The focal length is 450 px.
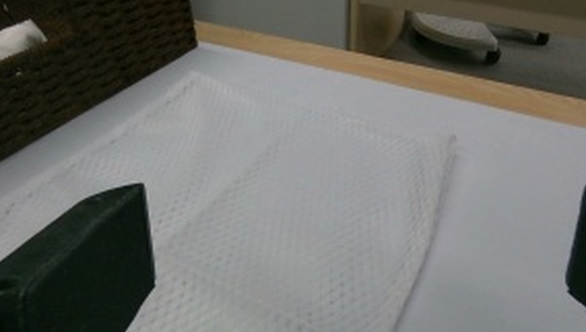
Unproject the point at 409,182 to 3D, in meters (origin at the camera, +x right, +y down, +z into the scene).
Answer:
(0.084, 0.012, 0.316)

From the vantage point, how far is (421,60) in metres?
1.784

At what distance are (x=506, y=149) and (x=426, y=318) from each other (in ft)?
0.574

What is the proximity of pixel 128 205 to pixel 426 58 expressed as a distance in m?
1.851

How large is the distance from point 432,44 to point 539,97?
1.556 meters

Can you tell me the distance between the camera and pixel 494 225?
0.913ft

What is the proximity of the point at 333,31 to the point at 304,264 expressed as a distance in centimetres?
138.7

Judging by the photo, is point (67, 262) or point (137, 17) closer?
point (67, 262)

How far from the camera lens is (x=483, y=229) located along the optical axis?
0.908 feet

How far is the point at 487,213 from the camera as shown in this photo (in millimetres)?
287

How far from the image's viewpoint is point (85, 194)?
0.325 m

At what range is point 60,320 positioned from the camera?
6.6 centimetres

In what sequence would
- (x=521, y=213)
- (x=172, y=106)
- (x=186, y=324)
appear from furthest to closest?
(x=172, y=106)
(x=521, y=213)
(x=186, y=324)

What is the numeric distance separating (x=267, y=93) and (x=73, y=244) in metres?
0.364

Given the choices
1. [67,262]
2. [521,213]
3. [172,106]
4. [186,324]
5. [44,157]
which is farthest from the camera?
[172,106]

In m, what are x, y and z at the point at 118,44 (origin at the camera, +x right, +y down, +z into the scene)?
(-0.161, -0.113, 0.427)

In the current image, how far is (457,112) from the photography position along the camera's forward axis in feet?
1.276

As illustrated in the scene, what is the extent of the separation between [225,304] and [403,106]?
0.243m

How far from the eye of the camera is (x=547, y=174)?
0.315m

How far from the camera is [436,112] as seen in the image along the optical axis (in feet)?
1.280

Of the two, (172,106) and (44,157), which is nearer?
(44,157)

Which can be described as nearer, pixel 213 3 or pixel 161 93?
pixel 161 93

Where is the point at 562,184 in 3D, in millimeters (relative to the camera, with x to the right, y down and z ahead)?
(192, 13, 307)
